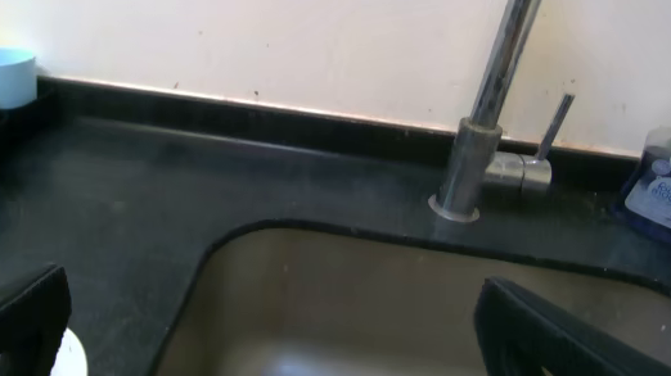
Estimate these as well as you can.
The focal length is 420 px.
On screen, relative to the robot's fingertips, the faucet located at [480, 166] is higher.
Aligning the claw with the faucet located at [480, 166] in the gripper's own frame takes 0.178 meters to the right and 0.119 meters down.
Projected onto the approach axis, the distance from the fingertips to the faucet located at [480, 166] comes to 0.255 meters.
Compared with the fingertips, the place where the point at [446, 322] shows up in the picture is lower.
